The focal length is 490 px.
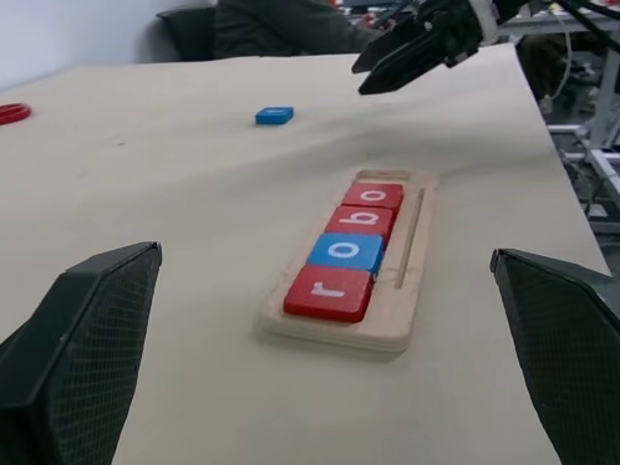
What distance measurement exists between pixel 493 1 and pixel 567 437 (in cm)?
33.6

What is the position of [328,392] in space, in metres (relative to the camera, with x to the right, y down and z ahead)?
(0.006, 0.056, 0.171)

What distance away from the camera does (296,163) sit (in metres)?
0.357

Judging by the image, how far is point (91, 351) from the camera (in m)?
0.067

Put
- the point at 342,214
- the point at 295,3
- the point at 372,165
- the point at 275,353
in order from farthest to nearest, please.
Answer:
the point at 295,3 → the point at 372,165 → the point at 342,214 → the point at 275,353

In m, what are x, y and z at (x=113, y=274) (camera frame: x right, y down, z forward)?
(-0.032, 0.007, 0.077)

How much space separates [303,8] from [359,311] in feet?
3.130

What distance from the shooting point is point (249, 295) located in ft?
0.737

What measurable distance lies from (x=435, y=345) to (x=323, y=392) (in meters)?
0.048

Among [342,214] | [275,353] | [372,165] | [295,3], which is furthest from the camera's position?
[295,3]

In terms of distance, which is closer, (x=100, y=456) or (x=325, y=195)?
(x=100, y=456)

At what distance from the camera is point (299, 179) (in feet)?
1.085

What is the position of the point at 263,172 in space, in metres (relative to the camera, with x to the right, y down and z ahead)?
(-0.034, -0.043, 0.349)

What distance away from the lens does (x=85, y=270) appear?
0.076 m

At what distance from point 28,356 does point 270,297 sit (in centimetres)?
15.1

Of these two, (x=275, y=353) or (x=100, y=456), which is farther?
(x=275, y=353)

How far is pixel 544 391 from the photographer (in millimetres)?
85

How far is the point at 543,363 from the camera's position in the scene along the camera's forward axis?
0.280 feet

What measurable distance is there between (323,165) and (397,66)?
0.101 meters

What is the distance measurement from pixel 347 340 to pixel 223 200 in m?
0.156

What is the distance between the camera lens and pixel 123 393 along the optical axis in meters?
0.080

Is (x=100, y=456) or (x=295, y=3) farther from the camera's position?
(x=295, y=3)

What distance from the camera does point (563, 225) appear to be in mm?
257
